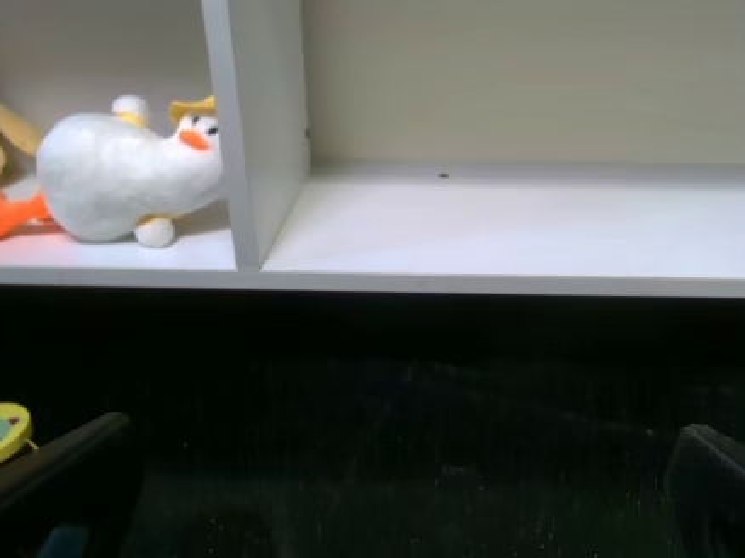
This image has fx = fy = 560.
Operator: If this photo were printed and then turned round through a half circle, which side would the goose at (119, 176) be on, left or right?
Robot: right
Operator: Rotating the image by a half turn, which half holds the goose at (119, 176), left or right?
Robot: right
